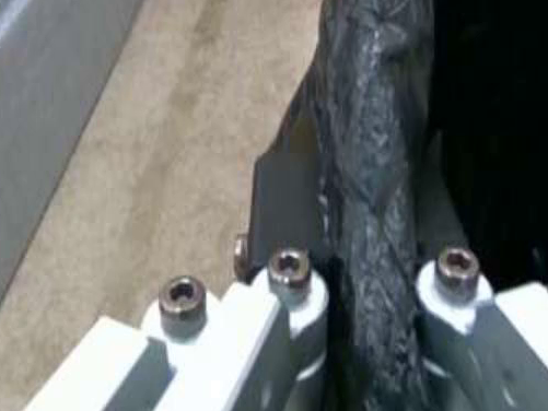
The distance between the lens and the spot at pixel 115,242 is 24.7 inches.
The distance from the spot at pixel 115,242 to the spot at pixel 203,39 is 12.2 inches.
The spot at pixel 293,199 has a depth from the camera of 4.1 inches.
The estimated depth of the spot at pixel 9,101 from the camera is 23.3 inches.
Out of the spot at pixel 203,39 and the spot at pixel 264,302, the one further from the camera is the spot at pixel 203,39.
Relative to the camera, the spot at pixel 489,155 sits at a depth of 8.0 inches.
